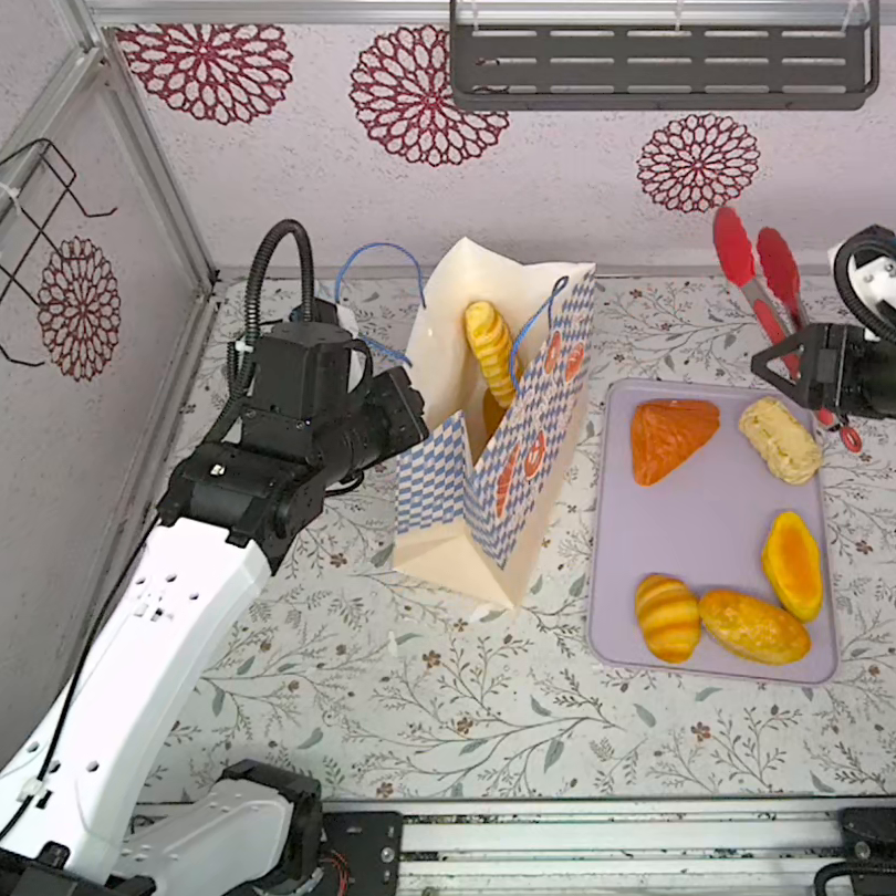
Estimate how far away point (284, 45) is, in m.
1.00
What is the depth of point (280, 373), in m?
0.55
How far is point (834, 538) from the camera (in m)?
0.97
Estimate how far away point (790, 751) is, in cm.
81.8
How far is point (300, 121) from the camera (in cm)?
108.1
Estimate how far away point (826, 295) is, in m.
1.21
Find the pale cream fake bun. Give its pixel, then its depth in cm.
(793, 457), 98.2 cm
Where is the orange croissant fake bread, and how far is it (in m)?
(663, 444), 0.998 m
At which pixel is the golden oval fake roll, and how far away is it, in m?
(750, 628), 0.843 m
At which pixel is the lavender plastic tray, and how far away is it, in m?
(725, 488), 1.001 m
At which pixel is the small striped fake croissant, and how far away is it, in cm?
(668, 613), 87.2 cm
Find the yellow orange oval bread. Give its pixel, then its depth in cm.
(791, 552), 91.2 cm
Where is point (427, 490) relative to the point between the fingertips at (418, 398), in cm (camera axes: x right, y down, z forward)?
0.6, 8.9, 1.5
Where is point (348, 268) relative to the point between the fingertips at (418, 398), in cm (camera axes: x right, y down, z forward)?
-6.2, -12.2, -1.6
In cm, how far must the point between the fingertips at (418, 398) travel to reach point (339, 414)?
18.7
